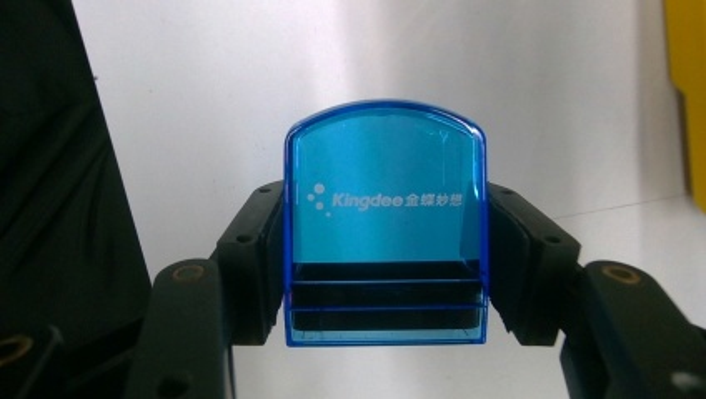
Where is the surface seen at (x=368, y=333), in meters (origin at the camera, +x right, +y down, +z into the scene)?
(0.004, 0.031, 0.084)

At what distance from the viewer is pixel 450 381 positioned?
224 mm

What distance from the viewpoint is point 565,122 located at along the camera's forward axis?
0.20 metres

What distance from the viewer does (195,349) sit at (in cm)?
5.1

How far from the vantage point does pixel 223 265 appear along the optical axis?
0.07 metres

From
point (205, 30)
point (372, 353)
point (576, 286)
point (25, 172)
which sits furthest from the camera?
point (25, 172)

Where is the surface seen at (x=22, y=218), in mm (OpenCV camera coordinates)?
(-241, 14, 263)

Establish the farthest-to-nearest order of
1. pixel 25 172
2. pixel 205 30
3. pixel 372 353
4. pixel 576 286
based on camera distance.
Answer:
pixel 25 172
pixel 372 353
pixel 205 30
pixel 576 286

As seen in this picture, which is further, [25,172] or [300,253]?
[25,172]

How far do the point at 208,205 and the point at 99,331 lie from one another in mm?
155

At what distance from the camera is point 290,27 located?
0.631ft

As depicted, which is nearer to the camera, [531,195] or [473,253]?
[473,253]

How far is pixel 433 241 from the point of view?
0.09 m

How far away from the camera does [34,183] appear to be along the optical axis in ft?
0.86

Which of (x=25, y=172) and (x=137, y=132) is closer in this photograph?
(x=137, y=132)

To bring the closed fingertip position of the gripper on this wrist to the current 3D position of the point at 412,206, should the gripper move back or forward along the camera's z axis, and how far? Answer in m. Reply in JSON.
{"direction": "back", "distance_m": 0.028}

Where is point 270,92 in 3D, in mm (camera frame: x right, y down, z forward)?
(-45, -59, 198)

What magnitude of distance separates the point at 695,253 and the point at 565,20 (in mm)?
154

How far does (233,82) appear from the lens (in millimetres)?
197

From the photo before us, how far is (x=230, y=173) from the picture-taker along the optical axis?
0.20m

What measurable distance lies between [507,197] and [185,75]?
180 mm

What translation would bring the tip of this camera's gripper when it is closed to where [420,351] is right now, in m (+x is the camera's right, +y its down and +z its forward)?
(0.033, 0.087, 0.108)

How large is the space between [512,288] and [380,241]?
31 mm

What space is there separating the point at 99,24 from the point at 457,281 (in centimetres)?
22.3

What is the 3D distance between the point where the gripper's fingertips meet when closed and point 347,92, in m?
0.11

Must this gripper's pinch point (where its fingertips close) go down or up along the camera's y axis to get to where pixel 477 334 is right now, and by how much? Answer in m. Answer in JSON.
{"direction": "down", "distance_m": 0.025}

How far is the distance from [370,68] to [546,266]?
0.15m
